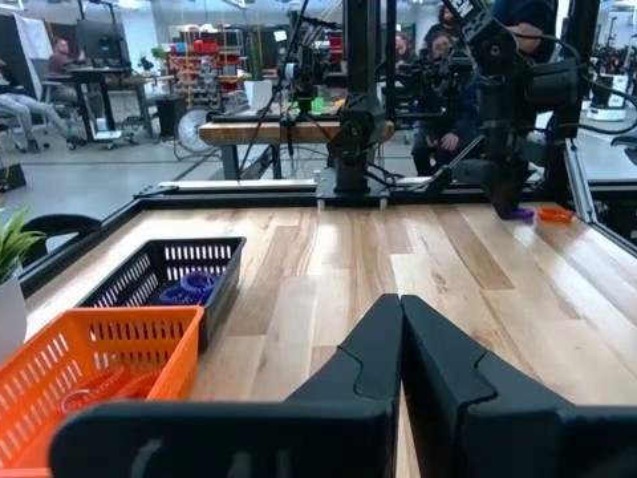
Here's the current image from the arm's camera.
What's the sideways correction so the jaws line up with the black basket at (167, 258) (centimeters)? Count right as positive. -23.8
In the approach direction, what's the distance between the fingertips and the black basket at (167, 258) (centimeters)? 35.4
